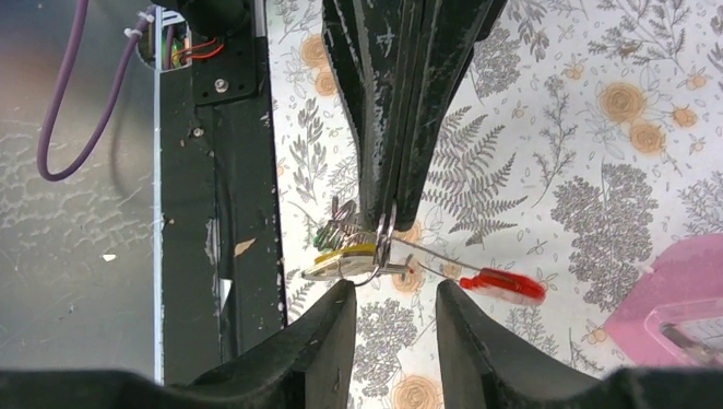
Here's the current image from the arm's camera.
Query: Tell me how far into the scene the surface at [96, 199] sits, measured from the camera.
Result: 51.5 cm.
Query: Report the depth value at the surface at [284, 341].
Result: 9.4 cm.
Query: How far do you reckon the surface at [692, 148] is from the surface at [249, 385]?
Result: 46.0 cm.
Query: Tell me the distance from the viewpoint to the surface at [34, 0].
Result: 61.4 cm.
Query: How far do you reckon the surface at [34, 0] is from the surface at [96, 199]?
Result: 28.6 cm.
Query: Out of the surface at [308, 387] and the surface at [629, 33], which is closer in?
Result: The surface at [308, 387].
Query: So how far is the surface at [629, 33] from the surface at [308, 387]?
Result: 49.1 cm.
